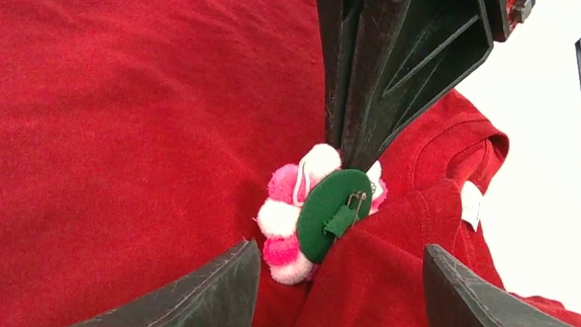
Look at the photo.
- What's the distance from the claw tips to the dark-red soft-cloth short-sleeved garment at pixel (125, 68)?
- My estimate: 14.1 cm.
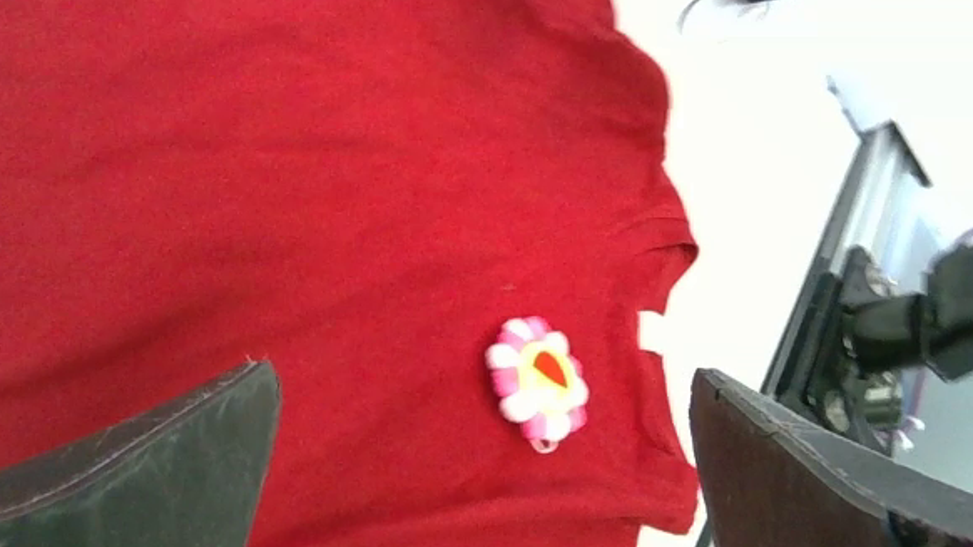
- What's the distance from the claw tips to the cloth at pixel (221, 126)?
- My estimate: 22.8 cm.
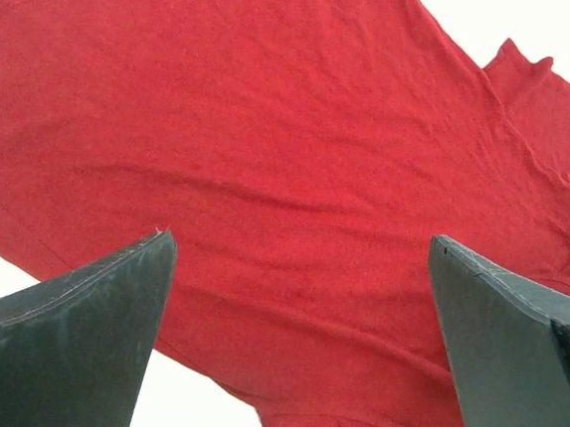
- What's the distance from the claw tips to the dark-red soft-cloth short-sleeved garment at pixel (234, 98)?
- My estimate: 25.7 cm.
